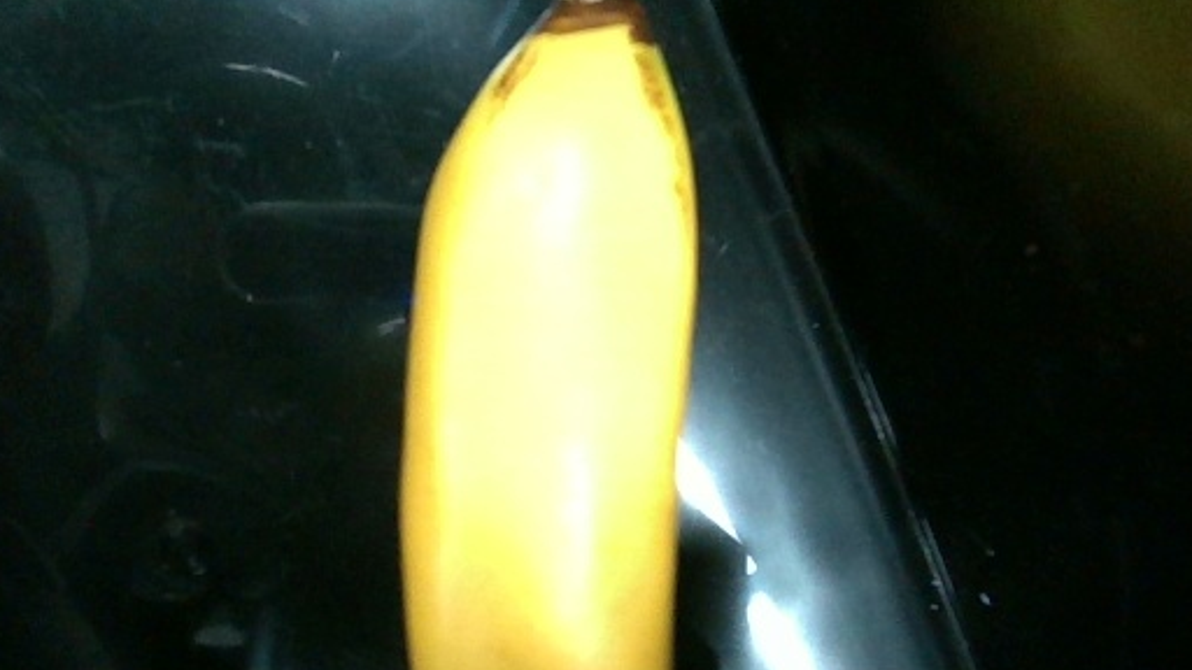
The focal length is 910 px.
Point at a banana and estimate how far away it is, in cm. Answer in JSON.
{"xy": [555, 294], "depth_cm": 10.2}
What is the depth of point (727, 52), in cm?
13.4
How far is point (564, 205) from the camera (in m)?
0.101
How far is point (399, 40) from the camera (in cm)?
12.9
